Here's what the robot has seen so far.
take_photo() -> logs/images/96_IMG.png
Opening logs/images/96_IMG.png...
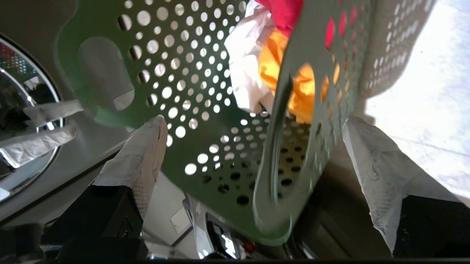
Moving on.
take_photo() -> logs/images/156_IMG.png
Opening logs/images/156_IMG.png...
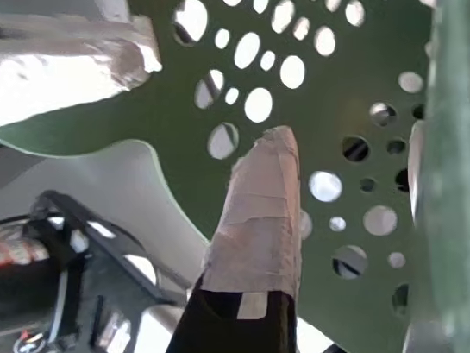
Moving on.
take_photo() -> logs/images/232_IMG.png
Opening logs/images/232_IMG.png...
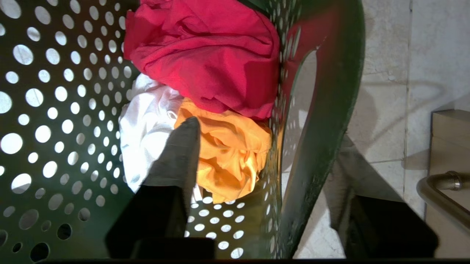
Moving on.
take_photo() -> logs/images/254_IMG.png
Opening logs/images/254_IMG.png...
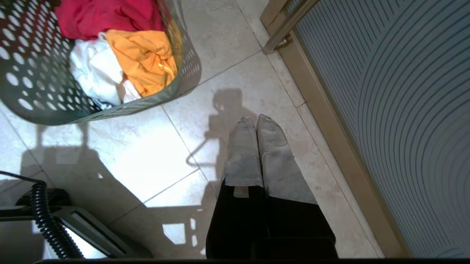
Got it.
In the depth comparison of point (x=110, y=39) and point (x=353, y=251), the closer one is point (x=110, y=39).
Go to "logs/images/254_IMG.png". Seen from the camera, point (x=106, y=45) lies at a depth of 47.1 cm.
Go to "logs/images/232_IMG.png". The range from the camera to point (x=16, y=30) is 15.0 cm.
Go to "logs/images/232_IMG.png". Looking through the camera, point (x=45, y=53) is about 16.7 cm away.
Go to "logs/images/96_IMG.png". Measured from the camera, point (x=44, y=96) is 69.1 cm away.
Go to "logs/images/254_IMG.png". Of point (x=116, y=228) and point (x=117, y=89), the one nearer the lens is point (x=117, y=89).
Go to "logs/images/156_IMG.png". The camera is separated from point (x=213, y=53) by 22.2 cm.
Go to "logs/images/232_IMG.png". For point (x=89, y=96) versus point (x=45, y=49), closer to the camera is point (x=45, y=49).
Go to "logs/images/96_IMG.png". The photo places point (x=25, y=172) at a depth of 72.7 cm.
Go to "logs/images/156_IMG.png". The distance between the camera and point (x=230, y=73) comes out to 22.3 cm.
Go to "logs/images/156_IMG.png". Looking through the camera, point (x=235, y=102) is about 22.3 cm away.
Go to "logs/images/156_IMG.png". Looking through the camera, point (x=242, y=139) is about 22.2 cm away.
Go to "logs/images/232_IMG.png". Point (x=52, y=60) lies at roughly 17.1 cm from the camera.
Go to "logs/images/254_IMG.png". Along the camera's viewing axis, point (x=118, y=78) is 48.6 cm out.
